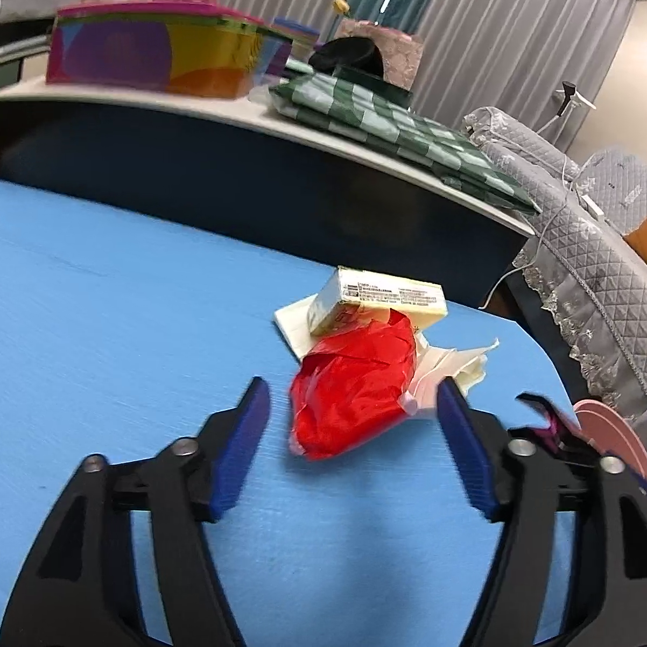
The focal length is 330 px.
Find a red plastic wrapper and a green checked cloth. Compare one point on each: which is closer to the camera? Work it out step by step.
Red plastic wrapper: at (352, 378), depth: about 14.8 cm
Green checked cloth: at (322, 101), depth: about 22.0 cm
Compare the depths: 14.8 < 22.0
Closer to the camera: red plastic wrapper
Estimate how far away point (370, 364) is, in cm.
15.1
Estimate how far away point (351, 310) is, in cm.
17.9
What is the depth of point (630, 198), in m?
1.153
